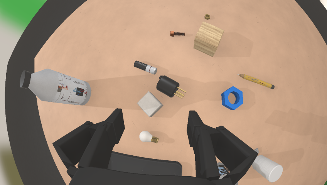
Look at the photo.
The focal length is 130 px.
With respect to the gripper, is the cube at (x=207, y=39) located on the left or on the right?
right
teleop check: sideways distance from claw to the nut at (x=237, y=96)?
right: 15.0 cm
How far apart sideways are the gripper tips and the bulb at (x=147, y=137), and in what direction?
left: 2.2 cm
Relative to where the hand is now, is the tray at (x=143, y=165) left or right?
left
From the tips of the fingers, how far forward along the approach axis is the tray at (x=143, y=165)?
5.6 cm
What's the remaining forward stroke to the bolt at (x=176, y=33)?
17.9 cm
